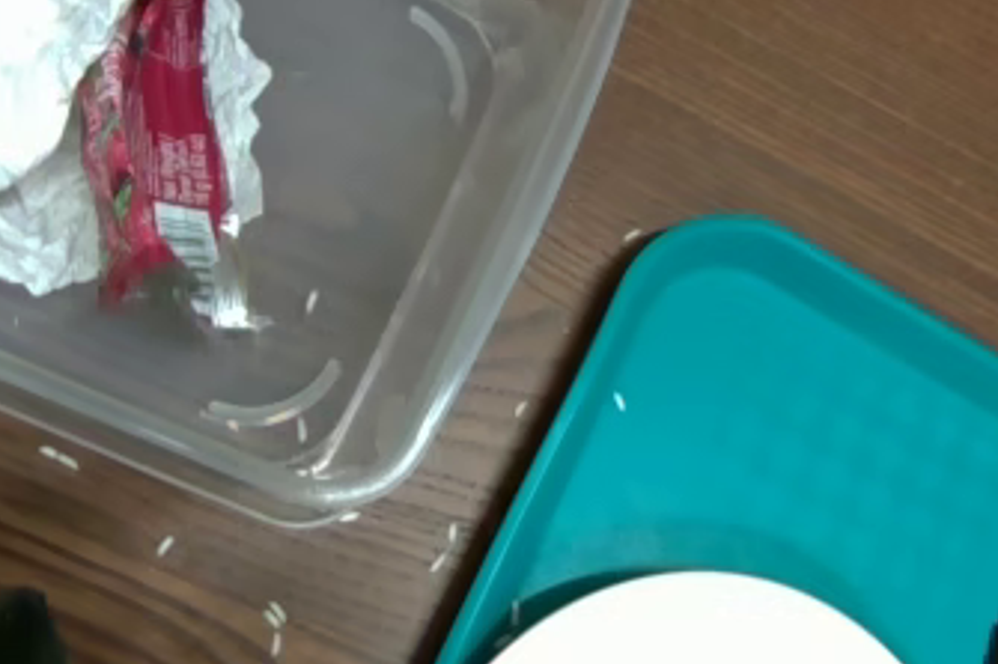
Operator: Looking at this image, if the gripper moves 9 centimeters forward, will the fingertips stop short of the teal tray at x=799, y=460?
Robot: yes
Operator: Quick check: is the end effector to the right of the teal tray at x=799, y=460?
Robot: no
